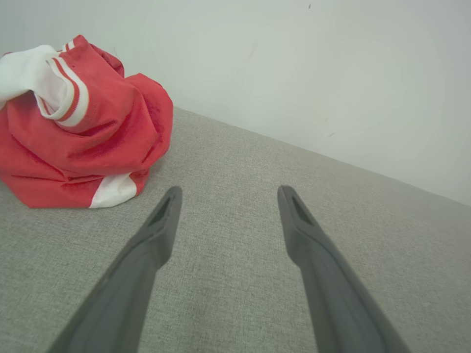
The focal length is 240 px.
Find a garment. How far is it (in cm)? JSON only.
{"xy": [62, 124], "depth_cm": 16.3}
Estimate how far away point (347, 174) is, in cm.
41.3
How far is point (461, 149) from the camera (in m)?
0.605
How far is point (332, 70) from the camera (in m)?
0.538
